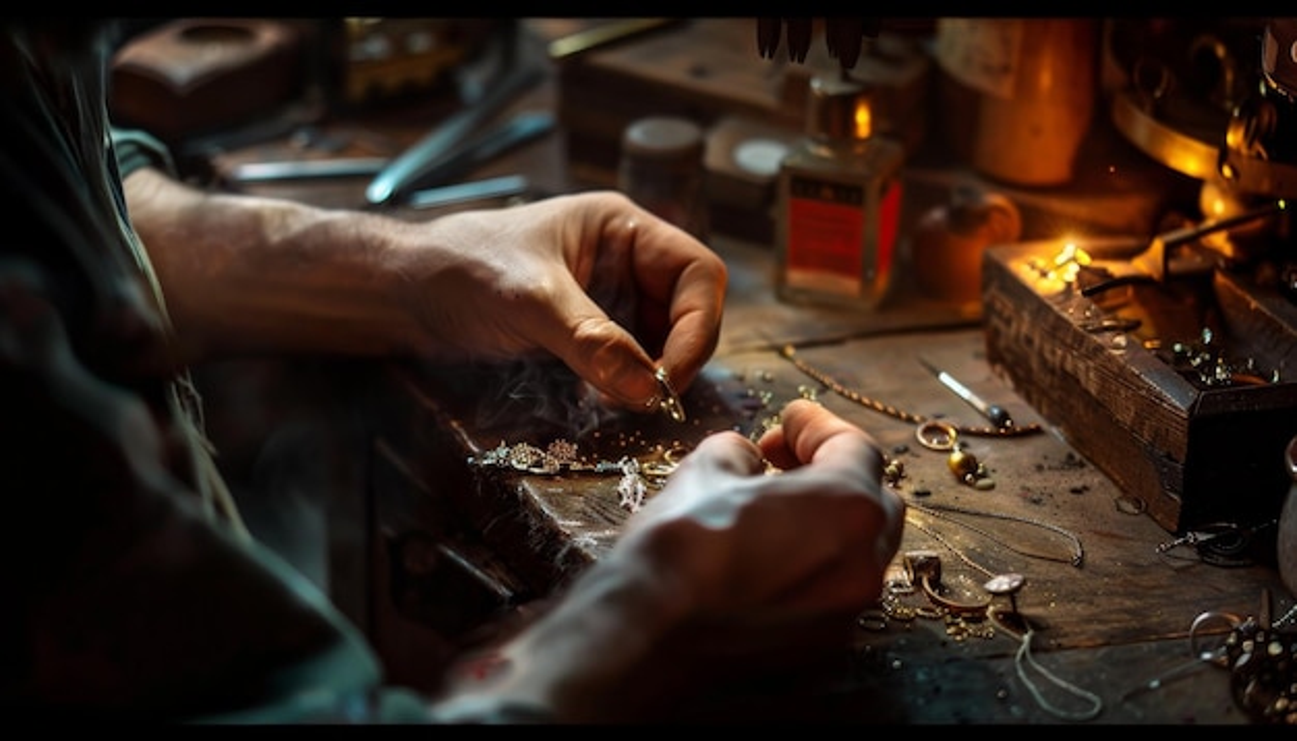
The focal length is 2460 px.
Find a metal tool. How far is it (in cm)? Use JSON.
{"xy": [1171, 253], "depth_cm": 91.2}
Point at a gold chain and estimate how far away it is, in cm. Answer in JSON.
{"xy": [891, 408], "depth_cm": 92.4}
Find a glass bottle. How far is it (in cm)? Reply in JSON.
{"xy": [840, 201], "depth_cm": 96.6}
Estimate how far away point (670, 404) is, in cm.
88.3
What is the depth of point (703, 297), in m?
0.895
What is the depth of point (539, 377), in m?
0.907
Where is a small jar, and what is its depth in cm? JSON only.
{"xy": [666, 170], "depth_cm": 99.3}
